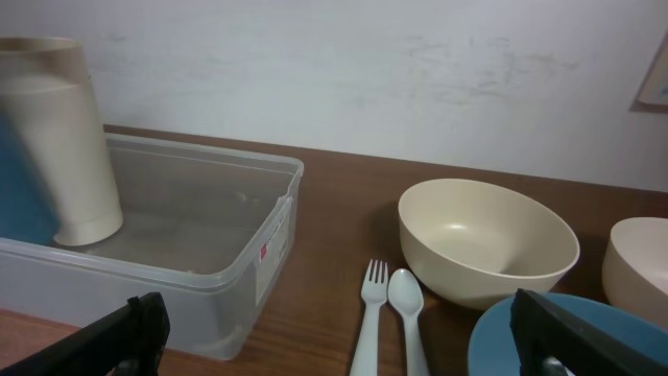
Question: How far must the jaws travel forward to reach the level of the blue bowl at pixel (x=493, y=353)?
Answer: 3.5 inches

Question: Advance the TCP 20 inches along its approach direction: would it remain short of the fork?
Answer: No

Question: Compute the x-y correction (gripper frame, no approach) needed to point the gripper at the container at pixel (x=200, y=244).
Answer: Left: 5.8 inches / down: 5.8 inches

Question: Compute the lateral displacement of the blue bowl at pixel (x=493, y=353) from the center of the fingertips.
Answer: Right: 4.3 inches

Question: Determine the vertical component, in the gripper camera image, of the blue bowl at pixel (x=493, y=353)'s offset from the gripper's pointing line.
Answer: Down: 4.9 inches

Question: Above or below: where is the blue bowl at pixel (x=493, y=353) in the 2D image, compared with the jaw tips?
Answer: Below

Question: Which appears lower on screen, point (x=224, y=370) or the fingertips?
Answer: Point (x=224, y=370)

